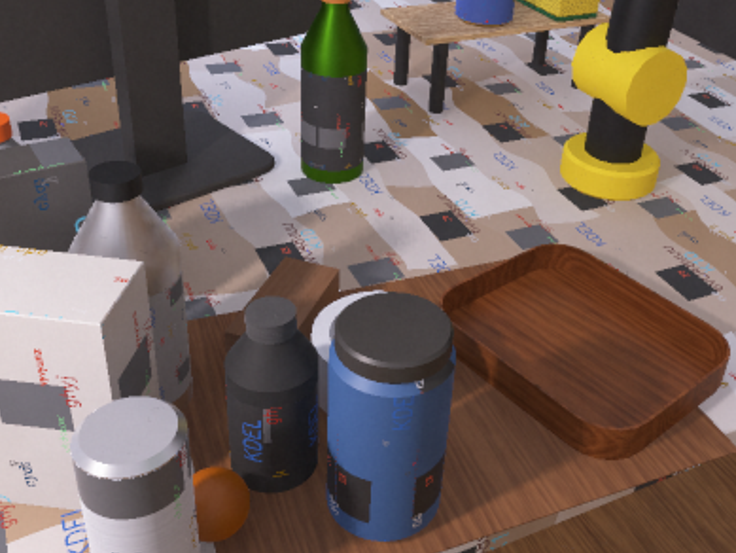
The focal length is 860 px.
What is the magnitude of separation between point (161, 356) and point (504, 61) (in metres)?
0.80

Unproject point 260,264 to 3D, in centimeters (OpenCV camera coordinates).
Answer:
(-9.5, -1.2, 78.3)

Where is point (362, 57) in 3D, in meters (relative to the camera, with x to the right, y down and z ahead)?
(-0.005, -0.216, 0.842)

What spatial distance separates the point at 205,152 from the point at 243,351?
1.484ft

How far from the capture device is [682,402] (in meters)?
0.62

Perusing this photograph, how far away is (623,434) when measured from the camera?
0.58 meters

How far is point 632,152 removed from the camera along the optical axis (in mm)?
891

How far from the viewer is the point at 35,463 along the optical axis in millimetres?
541

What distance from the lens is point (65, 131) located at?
0.98 metres

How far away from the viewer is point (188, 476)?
0.45 m

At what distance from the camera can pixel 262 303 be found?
0.53 meters

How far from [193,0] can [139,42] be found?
3.23 inches

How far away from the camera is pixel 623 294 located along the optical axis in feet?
2.43

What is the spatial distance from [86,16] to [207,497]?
48.3 cm
